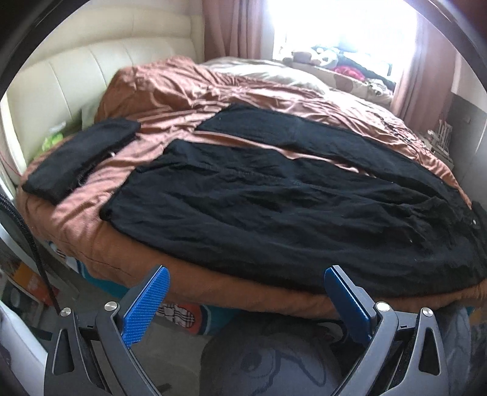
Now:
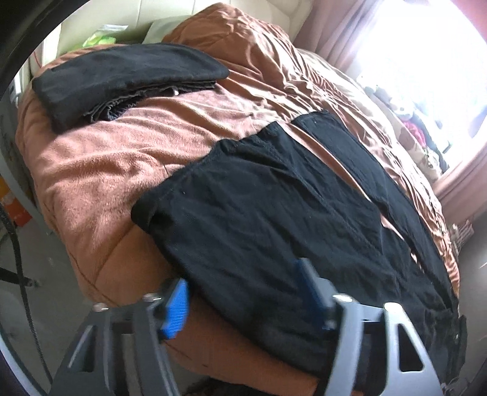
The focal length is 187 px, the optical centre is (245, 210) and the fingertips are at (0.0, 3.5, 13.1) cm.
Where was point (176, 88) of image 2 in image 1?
[112, 151]
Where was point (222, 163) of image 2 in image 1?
[138, 177]
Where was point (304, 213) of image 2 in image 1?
[195, 180]
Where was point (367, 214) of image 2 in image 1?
[261, 158]
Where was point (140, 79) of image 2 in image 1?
[87, 158]
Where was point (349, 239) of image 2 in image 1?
[240, 180]
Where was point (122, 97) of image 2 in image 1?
[83, 172]
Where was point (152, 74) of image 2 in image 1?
[94, 151]
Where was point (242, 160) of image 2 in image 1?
[150, 171]
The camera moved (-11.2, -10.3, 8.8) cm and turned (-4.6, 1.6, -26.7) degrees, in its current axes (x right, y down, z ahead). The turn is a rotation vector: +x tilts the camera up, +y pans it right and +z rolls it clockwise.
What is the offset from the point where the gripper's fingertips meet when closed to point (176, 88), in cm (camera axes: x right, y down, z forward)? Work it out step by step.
Match in image 1: (112, 151)
Lens distortion: too large to triangulate
Depth: about 21.7 cm
Right of the camera: about -9.9 cm
Down from the camera: about -17.8 cm
From the fingertips = (right, down, depth) - fingertips = (-9.9, -17.8, 21.7) - (0.0, 3.5, 13.1) = (-9.9, -21.3, 8.6) cm
Between the fingers? no
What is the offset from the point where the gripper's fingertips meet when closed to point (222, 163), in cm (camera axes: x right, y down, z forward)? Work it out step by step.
Match in image 1: (138, 177)
Lens distortion: too large to triangulate
Depth: about 16.8 cm
Right of the camera = (x - centre x) * depth / focal length = (222 - 245) * 16.8 / 187 = -2.1 cm
Down from the camera = (y - centre y) * depth / focal length = (163 - 210) * 16.8 / 187 = -4.2 cm
From the fingertips = (right, down, depth) - fingertips = (-2.1, -4.2, 16.8) - (0.0, 3.5, 13.1) = (-2.1, -7.7, 3.7) cm
Between the fingers? no
